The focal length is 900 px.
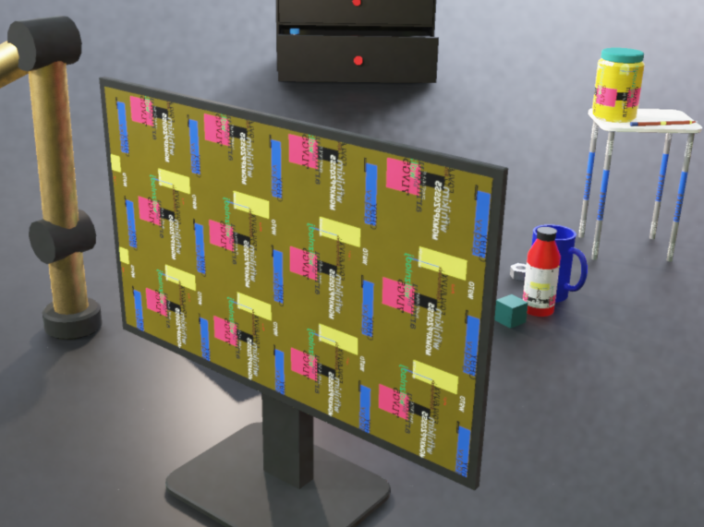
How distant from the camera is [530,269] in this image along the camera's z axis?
56.36 inches

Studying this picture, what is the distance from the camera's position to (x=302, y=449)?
100.3cm

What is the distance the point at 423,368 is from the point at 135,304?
41.8cm

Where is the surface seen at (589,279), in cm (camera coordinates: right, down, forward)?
(41.9, 2.8, 158.9)

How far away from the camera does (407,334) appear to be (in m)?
0.832

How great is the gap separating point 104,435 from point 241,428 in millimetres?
170

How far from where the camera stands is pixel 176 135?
3.109 ft

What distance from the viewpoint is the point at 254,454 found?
107.9cm

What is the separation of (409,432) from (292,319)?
166 mm

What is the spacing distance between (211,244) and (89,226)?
428mm

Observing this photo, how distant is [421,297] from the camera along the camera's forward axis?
808 millimetres

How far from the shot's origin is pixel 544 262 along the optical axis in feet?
4.637

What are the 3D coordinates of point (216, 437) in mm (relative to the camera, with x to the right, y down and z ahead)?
(-169, 217, 1126)

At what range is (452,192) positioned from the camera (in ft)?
2.470

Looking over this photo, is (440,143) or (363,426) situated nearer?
(363,426)

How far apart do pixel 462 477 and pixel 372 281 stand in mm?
202

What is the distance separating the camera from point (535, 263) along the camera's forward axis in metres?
1.421

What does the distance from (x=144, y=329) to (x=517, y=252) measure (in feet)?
2.719

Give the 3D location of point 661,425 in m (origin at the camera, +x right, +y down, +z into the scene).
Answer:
(0.400, 0.211, 1.168)
